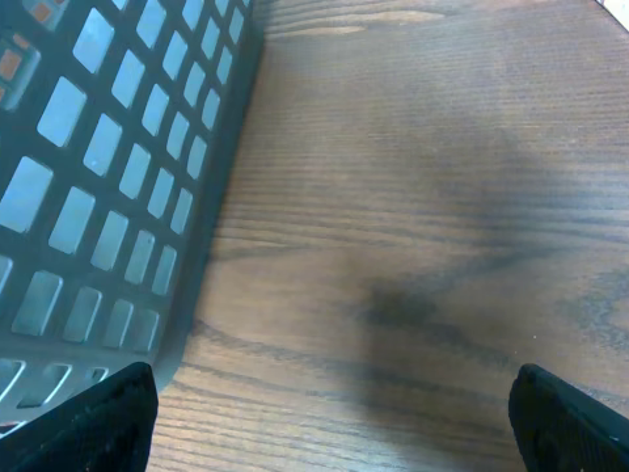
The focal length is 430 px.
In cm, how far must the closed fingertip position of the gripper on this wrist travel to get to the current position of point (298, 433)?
14.6

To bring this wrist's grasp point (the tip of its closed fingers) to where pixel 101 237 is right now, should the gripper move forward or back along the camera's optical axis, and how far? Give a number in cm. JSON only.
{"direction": "forward", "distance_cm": 8.8}

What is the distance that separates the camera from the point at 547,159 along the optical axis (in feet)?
0.774

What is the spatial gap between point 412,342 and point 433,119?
5.53 inches

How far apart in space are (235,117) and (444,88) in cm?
14.4

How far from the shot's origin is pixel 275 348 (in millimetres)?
244

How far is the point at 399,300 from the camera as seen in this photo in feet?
0.762

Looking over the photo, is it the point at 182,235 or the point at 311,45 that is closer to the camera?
the point at 182,235

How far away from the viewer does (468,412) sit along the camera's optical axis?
202mm

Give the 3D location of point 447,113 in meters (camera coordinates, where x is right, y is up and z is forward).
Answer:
(0.085, 0.078, 0.267)

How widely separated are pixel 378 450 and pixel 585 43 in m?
0.267

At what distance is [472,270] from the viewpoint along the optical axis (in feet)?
0.742

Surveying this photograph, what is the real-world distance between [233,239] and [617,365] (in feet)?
0.725

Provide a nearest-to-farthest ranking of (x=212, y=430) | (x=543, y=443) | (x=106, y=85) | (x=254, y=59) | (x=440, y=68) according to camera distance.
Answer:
1. (x=543, y=443)
2. (x=106, y=85)
3. (x=212, y=430)
4. (x=440, y=68)
5. (x=254, y=59)

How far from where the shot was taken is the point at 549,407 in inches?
3.02

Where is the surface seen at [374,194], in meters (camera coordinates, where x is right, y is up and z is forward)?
(0.037, 0.025, 0.262)

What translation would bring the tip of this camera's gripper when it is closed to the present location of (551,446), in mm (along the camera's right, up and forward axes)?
(42, -6, -17)

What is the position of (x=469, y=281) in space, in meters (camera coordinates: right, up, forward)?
(0.083, -0.024, 0.225)

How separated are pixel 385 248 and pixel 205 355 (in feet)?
0.411

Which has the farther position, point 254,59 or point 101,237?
point 254,59

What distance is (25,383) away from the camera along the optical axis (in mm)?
153

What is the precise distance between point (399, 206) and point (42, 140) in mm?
179

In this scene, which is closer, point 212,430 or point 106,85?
point 106,85

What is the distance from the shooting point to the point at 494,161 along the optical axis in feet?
0.805

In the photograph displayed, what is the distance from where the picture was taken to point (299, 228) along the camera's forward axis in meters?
0.269

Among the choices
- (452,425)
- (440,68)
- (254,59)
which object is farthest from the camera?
(254,59)

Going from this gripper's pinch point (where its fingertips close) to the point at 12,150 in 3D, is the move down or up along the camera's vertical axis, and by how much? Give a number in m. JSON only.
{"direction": "up", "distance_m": 0.062}
